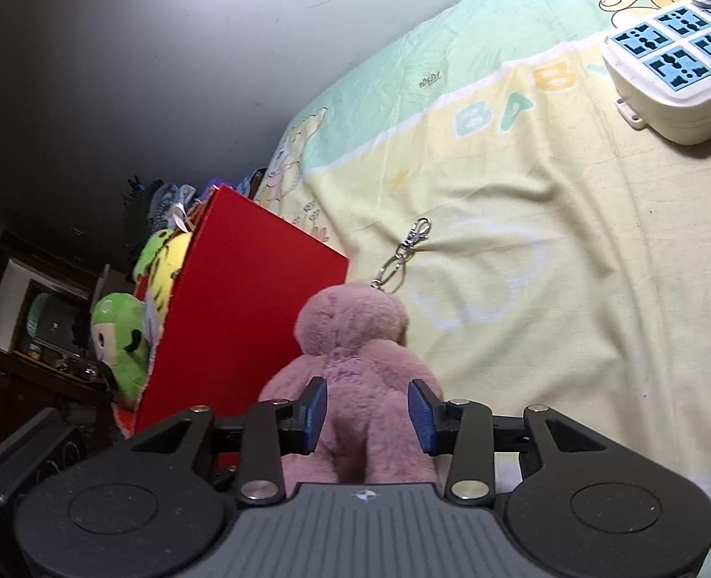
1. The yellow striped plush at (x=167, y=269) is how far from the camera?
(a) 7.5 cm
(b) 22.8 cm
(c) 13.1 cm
(b) 22.8 cm
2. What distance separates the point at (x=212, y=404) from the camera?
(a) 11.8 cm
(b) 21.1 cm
(b) 21.1 cm
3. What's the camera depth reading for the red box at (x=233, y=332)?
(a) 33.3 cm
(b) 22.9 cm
(b) 22.9 cm
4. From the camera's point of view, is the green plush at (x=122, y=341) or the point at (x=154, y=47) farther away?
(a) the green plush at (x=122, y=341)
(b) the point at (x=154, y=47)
(b) the point at (x=154, y=47)
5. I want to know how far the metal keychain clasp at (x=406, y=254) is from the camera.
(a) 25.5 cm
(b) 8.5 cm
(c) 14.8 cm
(a) 25.5 cm
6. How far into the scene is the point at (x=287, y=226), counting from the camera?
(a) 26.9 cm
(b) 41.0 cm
(a) 26.9 cm
